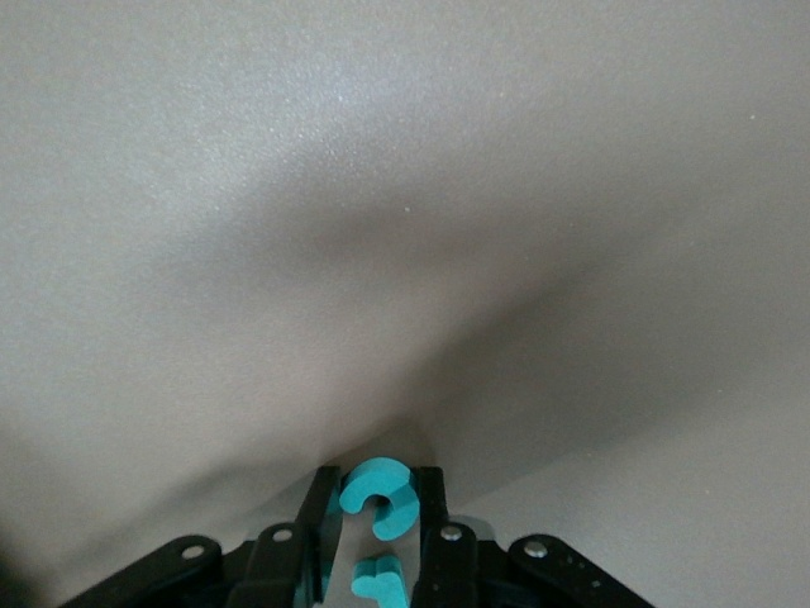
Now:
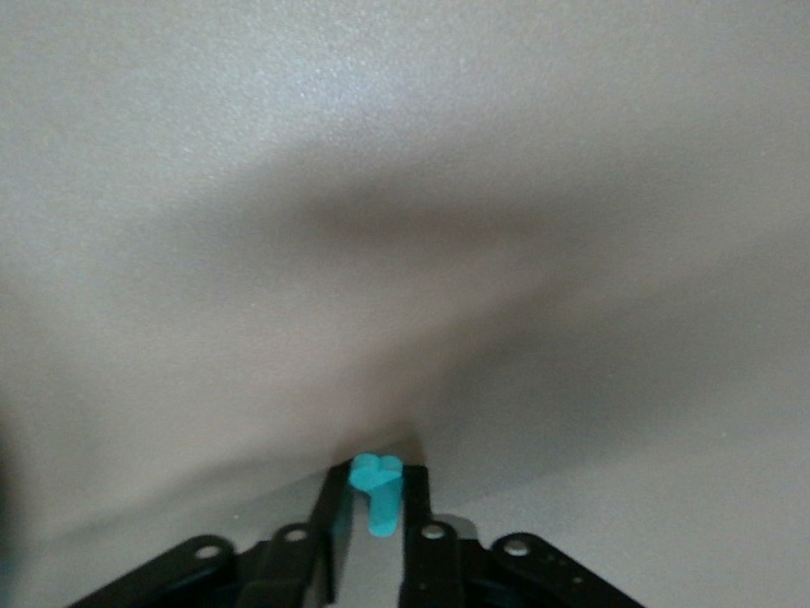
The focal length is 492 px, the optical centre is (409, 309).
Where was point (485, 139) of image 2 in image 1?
[439, 271]
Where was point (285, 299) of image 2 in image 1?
[281, 431]
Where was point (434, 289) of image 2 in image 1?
[414, 404]
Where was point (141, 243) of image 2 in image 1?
[147, 401]
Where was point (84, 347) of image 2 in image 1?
[106, 497]
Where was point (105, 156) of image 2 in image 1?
[107, 333]
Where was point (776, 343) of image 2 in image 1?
[740, 405]
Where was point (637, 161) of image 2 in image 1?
[579, 268]
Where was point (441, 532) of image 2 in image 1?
on the gripper
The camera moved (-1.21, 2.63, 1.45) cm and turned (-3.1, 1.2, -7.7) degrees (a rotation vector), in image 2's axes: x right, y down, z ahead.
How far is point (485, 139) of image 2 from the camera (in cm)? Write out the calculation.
In image 1: (439, 271)
Lens distortion: small
With the camera's turn undone = (439, 271) rotated by (3.1, -1.2, 7.7) degrees = (435, 248)
Shift in y = 248 − 139 = 109 px
Pixels from centre = 248 − 309 = -61 px
Depth = (focal length × move down − pixels from centre × move ahead) ÷ shift = (492 × 2.63 − (-61) × 1.45) ÷ 109 = (1293.96 − (-88.45)) ÷ 109 = 1382.41 ÷ 109 = 12.7 cm
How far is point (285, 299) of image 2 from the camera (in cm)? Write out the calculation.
In image 1: (281, 431)
Lens distortion: small
With the camera's turn undone = (281, 431) rotated by (3.1, -1.2, 7.7) degrees = (258, 385)
Shift in y = 385 − 299 = 86 px
Pixels from centre = 385 − 309 = 76 px
Depth = (focal length × move down − pixels from centre × move ahead) ÷ shift = (492 × 2.63 − 76 × 1.45) ÷ 86 = (1293.96 − 110.2) ÷ 86 = 1183.76 ÷ 86 = 13.8 cm
